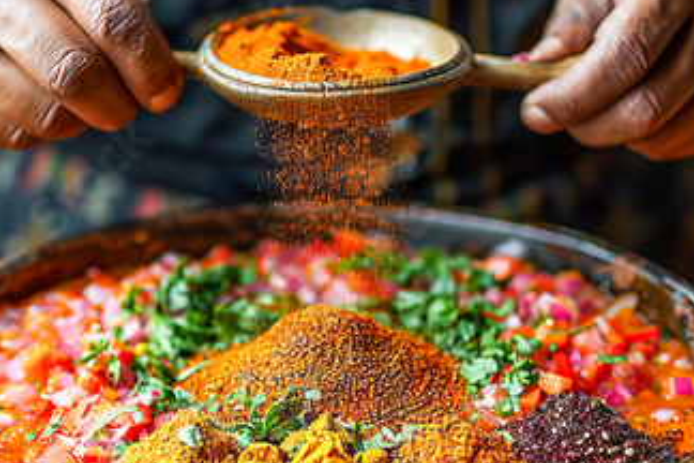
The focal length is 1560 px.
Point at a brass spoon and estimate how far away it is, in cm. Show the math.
Position in the image: (373, 88)
Edges: (185, 71), (575, 58)
Apparent size = sqrt((575 - 185)^2 + (71 - 58)^2) = 390 px
Physical size ≈ 14.5 cm
Depth = focal length * physical size / apparent size = 1560 * 14.5 / 390 = 58.0 cm
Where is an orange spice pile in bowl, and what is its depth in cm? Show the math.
Position in the image: (305, 54)
Edges: (217, 43), (427, 67)
Apparent size = sqrt((427 - 217)^2 + (67 - 43)^2) = 211 px
Physical size ≈ 8.1 cm
Depth = focal length * physical size / apparent size = 1560 * 8.1 / 211 = 59.9 cm
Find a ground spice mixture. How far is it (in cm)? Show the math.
Position in the image: (341, 369)
Edges: (191, 376), (463, 384)
Apparent size = sqrt((463 - 191)^2 + (384 - 376)^2) = 272 px
Physical size ≈ 10.1 cm
Depth = focal length * physical size / apparent size = 1560 * 10.1 / 272 = 57.9 cm
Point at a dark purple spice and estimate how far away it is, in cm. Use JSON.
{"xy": [587, 451], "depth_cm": 52.9}
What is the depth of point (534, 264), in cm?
68.9
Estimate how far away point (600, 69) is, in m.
0.600
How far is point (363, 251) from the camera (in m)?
0.636
